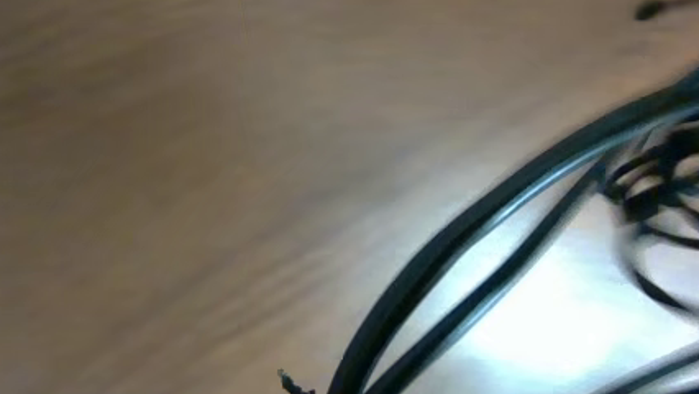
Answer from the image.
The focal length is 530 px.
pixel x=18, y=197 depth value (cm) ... 25.1
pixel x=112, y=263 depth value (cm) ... 26.5
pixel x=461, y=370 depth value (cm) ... 35.1
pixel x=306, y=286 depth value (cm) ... 30.9
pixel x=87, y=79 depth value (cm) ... 27.0
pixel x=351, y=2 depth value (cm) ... 34.1
